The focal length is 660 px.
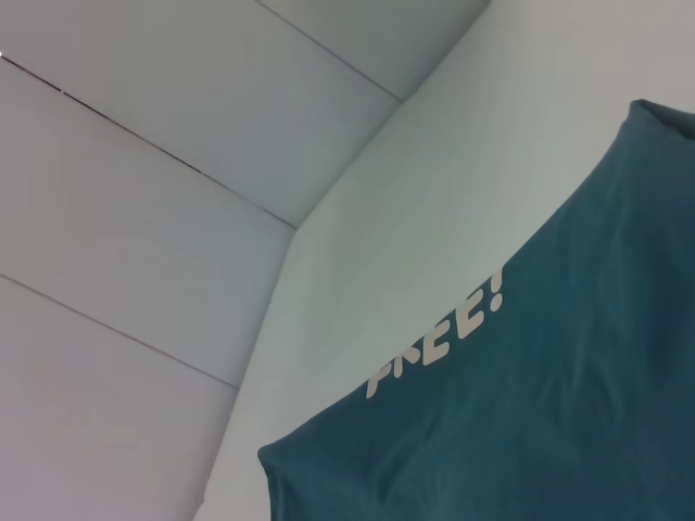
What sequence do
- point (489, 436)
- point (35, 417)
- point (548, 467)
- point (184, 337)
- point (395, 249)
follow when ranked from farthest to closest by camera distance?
1. point (184, 337)
2. point (35, 417)
3. point (395, 249)
4. point (489, 436)
5. point (548, 467)

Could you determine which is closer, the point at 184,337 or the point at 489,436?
the point at 489,436

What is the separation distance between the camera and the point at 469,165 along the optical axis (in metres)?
0.687

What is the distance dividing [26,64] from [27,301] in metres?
0.412

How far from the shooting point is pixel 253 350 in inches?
45.95

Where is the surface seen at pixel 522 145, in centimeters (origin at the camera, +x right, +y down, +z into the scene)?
(15.2, -10.7, 59.6)

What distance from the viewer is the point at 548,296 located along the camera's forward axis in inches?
17.39

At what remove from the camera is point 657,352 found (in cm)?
33.3

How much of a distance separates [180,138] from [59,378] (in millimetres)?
469

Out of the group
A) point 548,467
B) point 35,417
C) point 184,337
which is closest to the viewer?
point 548,467

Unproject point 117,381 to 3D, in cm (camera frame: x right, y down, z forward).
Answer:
(-36.7, 18.3, 102.8)

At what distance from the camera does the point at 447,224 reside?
0.657m

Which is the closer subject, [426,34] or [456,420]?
[456,420]

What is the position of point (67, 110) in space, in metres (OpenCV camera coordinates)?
(-0.505, -0.272, 1.173)

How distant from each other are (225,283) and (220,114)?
0.303m

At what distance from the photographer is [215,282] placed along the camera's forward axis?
1.196 metres

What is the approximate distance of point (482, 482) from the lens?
402 millimetres

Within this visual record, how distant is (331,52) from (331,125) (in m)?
0.137

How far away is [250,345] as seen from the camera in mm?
1166

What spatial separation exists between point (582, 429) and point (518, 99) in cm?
40.5

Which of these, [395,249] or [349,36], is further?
[349,36]

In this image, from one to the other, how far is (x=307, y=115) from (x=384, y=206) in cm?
32.6

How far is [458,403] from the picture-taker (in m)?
0.471
